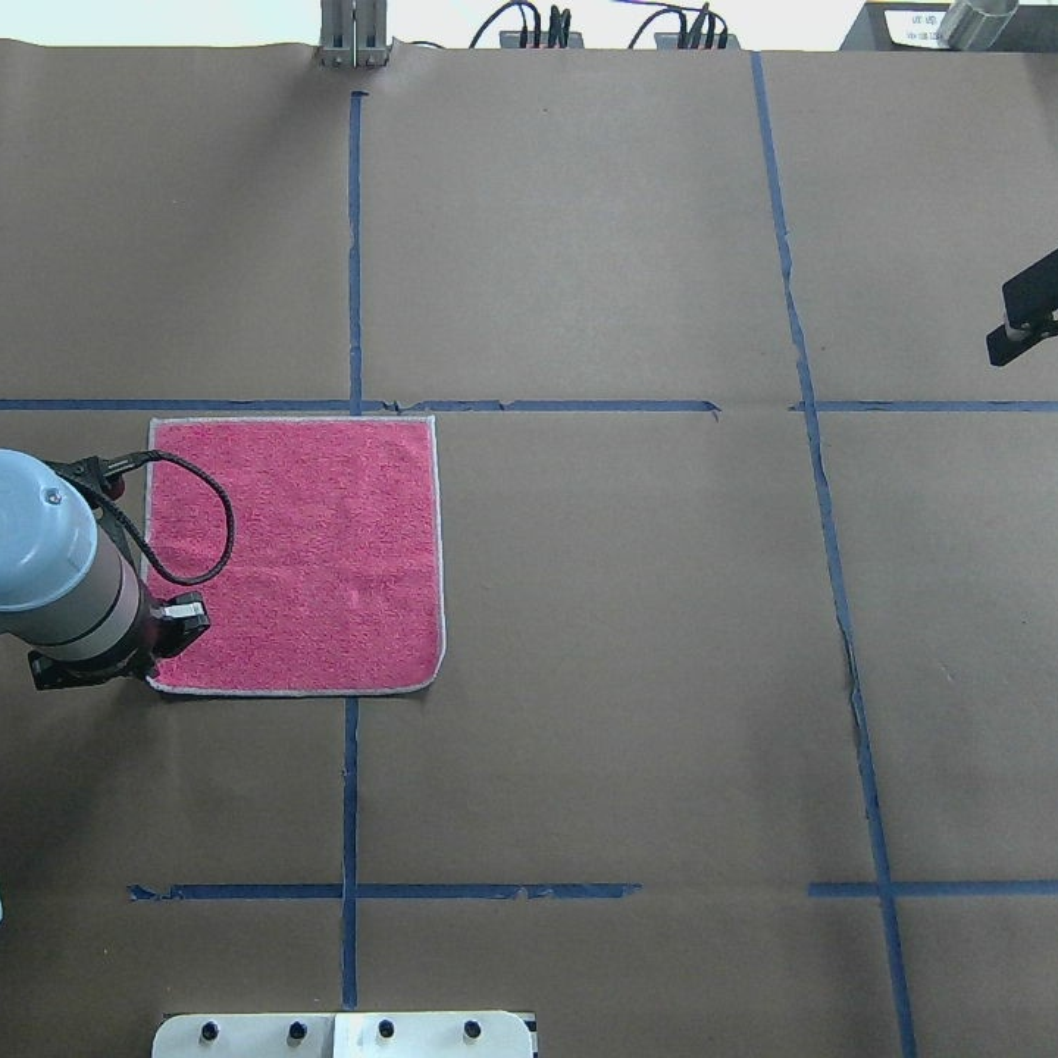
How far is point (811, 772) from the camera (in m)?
0.790
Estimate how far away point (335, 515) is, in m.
0.854
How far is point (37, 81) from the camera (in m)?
1.021
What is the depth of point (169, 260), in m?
0.946
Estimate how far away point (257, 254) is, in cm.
94.8
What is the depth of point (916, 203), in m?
0.980
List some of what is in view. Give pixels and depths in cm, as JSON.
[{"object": "steel metal cup", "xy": [969, 24], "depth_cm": 107.7}, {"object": "aluminium profile post", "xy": [351, 34], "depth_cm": 99.2}]
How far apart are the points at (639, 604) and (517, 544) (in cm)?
11.0
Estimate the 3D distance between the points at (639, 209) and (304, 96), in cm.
34.8
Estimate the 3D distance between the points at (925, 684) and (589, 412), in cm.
34.5
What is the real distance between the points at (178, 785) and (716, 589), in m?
0.456
